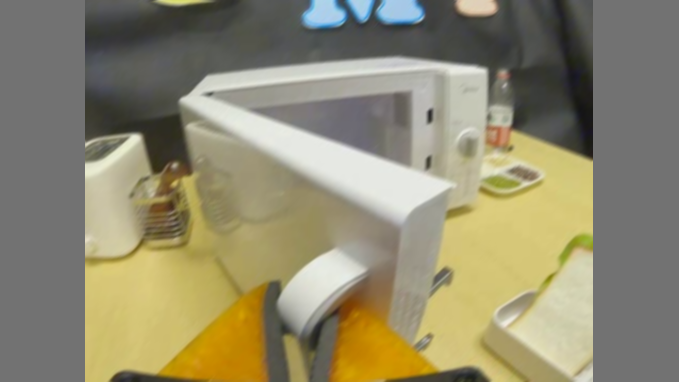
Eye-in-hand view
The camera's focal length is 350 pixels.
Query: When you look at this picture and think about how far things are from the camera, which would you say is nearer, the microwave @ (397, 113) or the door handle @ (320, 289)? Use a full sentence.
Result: Of the microwave @ (397, 113) and the door handle @ (320, 289), the one in front from the camera's view is the door handle.
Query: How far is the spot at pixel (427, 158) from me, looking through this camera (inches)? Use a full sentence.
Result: The image puts the spot at pixel (427, 158) at a depth of 20.8 inches.
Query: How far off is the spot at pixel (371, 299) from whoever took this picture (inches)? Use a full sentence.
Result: The camera is separated from the spot at pixel (371, 299) by 5.3 inches.
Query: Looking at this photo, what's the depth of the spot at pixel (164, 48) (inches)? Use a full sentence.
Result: The z-distance from the camera to the spot at pixel (164, 48) is 25.9 inches.
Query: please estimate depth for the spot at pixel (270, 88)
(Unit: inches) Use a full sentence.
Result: The spot at pixel (270, 88) is at a depth of 15.3 inches.
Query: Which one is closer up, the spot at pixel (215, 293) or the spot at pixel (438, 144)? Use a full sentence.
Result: Between the spot at pixel (215, 293) and the spot at pixel (438, 144), the one closer to the camera is the spot at pixel (215, 293).
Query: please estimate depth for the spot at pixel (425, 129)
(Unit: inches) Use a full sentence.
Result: The distance from the camera to the spot at pixel (425, 129) is 19.8 inches.
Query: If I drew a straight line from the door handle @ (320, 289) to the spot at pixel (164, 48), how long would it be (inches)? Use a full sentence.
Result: Taking depth into account, the door handle @ (320, 289) and the spot at pixel (164, 48) are 30.9 inches apart.
